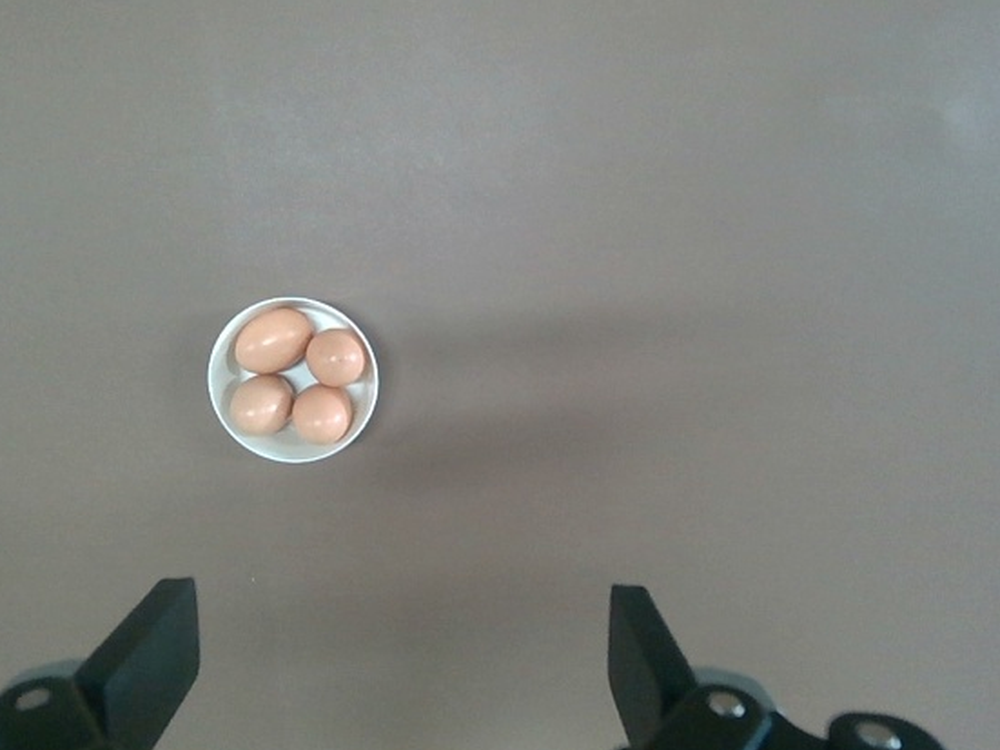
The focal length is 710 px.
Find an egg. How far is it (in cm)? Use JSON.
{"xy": [273, 342], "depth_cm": 49.7}
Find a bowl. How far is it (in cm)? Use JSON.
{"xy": [284, 445], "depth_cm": 50.9}
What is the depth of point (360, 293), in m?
0.531
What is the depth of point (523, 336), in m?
0.542
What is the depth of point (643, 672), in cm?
11.9
